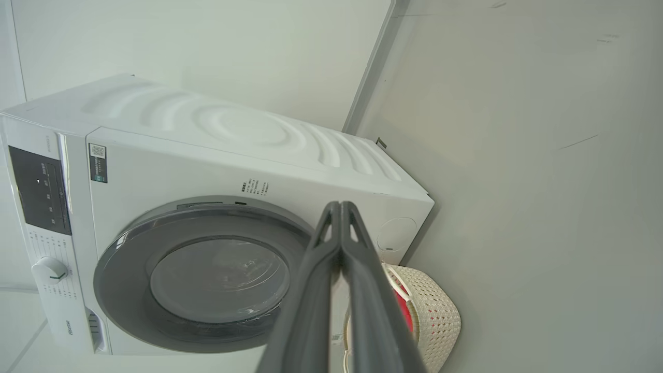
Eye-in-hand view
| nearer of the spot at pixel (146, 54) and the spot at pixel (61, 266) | the spot at pixel (61, 266) |
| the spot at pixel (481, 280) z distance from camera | 0.475 metres |
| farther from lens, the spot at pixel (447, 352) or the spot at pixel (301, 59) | the spot at pixel (301, 59) |
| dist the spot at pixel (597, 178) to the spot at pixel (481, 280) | 0.247 metres |
